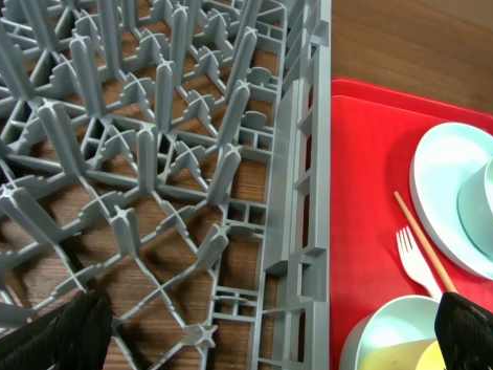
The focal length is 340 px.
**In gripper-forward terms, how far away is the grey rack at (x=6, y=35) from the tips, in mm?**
160 mm.

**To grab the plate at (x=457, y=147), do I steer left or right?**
Right.

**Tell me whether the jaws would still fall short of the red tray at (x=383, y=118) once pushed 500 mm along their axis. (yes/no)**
No.

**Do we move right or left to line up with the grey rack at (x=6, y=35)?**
Left.

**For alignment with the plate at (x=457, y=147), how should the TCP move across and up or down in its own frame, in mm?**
Right 218 mm, then down 59 mm.

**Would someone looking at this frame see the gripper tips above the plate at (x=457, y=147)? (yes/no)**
No.

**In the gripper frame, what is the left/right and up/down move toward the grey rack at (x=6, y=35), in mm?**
Left 167 mm, then up 67 mm.

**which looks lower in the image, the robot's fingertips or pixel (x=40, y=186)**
The robot's fingertips.

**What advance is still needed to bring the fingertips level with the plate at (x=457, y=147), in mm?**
312 mm.

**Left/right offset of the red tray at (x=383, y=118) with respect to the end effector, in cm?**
Right 12.6 cm.

